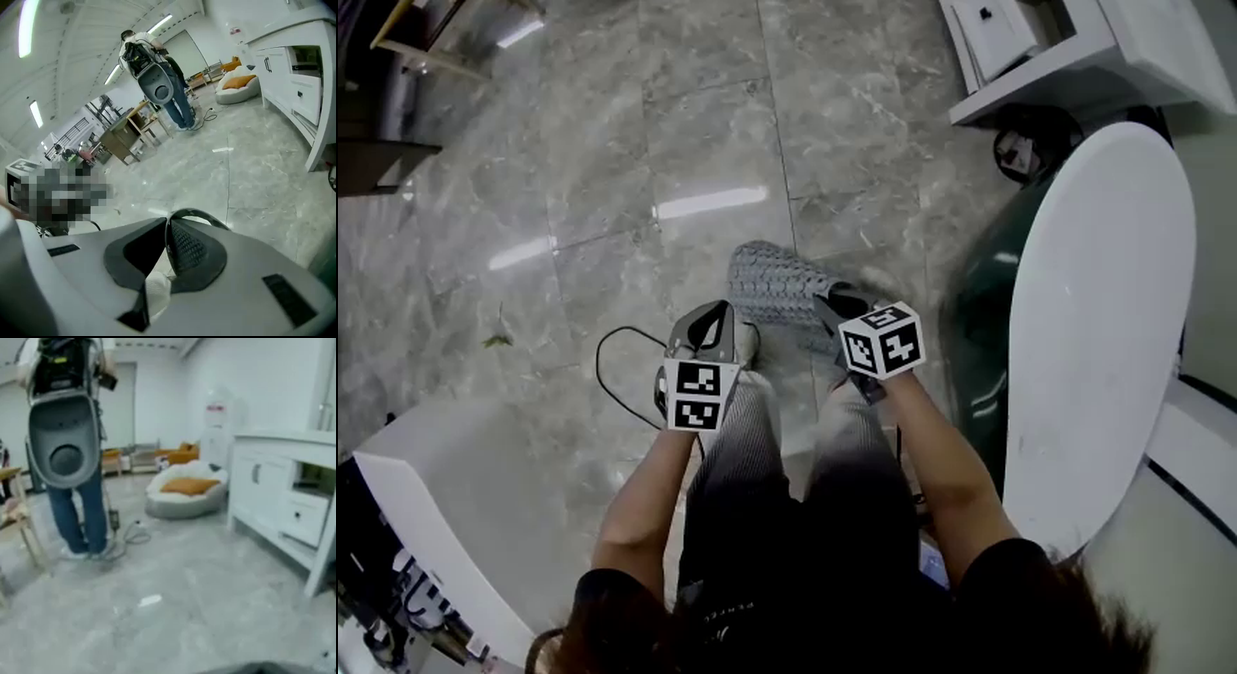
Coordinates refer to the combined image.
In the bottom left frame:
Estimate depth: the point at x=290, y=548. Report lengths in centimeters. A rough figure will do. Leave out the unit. 88
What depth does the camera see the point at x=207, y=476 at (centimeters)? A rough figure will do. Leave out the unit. 217
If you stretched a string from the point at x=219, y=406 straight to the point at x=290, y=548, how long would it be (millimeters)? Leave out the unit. 1984
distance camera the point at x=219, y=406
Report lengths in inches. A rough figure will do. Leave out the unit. 90
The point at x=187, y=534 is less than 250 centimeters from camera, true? yes
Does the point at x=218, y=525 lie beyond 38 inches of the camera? yes
